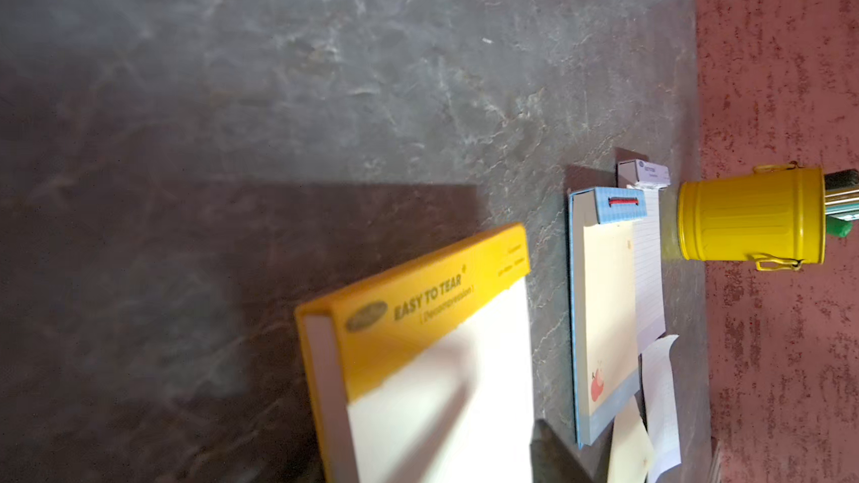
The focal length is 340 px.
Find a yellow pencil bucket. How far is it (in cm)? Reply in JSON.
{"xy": [756, 217], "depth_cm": 35.4}
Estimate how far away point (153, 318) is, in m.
0.07
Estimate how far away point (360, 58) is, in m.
0.11
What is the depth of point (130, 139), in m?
0.07
